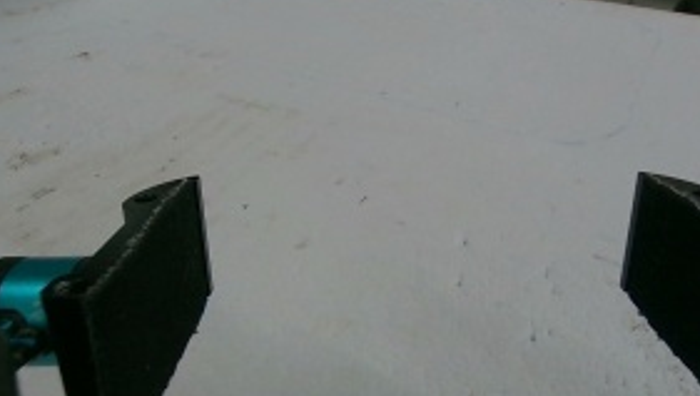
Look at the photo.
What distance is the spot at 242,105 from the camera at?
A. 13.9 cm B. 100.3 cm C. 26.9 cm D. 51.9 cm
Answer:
C.
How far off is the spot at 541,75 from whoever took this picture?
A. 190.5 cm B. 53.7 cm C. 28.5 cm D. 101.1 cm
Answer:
C.
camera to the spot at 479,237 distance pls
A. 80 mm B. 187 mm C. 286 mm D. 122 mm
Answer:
B.
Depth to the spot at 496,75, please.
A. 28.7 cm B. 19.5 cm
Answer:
A.
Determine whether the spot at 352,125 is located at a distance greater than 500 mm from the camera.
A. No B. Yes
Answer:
A.
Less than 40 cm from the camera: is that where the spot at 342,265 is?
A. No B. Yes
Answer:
B.
